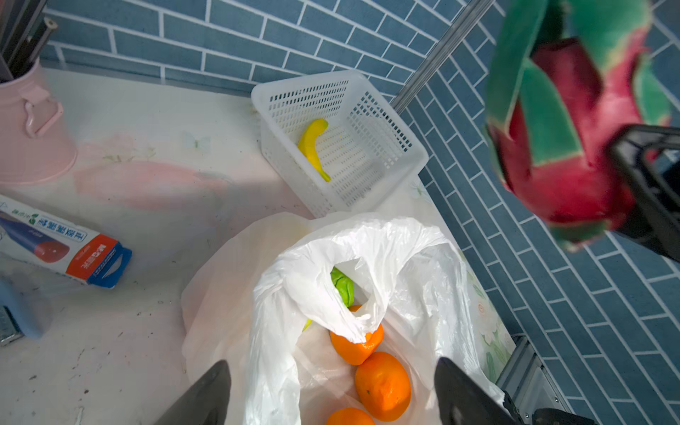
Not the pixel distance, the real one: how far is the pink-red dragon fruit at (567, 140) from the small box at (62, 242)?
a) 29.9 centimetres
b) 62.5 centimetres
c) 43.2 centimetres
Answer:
c)
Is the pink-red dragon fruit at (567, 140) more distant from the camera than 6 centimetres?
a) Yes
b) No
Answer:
a)
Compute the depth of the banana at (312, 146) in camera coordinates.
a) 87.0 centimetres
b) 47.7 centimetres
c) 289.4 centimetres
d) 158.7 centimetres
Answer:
b)
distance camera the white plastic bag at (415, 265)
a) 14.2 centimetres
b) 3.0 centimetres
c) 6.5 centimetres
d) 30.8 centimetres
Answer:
d)
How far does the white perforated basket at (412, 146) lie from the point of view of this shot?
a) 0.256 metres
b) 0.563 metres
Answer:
b)
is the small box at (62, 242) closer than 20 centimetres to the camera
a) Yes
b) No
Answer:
b)
